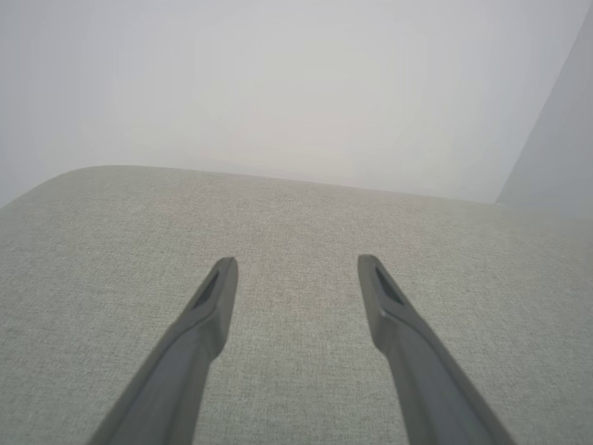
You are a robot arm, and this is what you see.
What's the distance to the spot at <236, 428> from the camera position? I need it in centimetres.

about 19.5 centimetres

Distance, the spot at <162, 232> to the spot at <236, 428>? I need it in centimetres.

about 22.3 centimetres

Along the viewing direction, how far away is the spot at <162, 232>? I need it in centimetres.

about 34.3 centimetres

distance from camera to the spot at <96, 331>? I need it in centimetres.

about 23.6 centimetres

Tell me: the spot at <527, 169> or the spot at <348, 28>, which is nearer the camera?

the spot at <348, 28>

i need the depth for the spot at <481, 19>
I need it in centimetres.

about 54.3 centimetres

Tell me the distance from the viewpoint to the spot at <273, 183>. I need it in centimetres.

about 49.3 centimetres

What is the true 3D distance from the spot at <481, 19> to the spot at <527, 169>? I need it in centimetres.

about 36.3 centimetres

